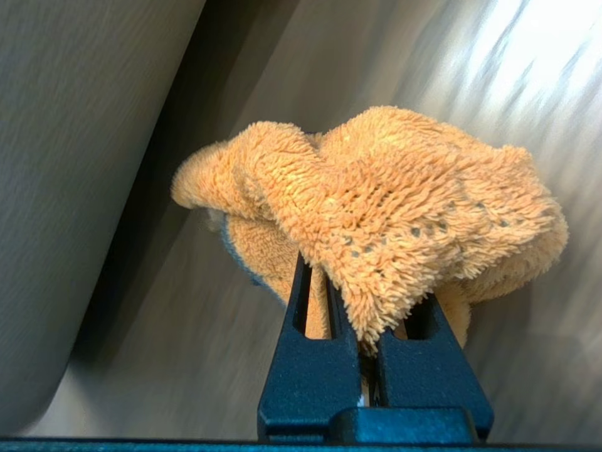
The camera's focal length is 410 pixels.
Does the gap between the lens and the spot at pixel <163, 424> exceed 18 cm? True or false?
True
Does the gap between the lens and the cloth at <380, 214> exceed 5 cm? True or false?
True
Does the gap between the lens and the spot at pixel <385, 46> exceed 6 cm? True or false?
True
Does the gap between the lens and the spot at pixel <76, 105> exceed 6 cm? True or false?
True
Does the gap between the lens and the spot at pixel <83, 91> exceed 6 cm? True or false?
True
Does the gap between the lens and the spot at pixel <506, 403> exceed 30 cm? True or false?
False
